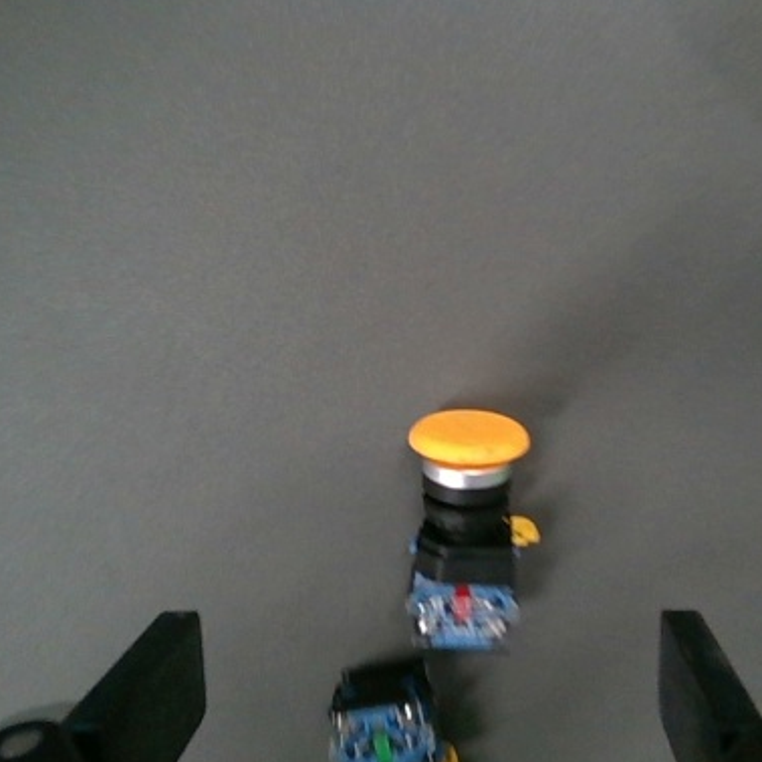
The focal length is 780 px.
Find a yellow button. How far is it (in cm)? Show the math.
Position in the image: (458, 440)
Edge pixels: (408, 439), (529, 439)
Apparent size = 529 - 408 = 121 px
Physical size ~ 3.9 cm
Depth = focal length * physical size / apparent size = 780 * 3.9 / 121 = 25.1 cm
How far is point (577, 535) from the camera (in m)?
0.282
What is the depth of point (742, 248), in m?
0.261
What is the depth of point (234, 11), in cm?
24.5
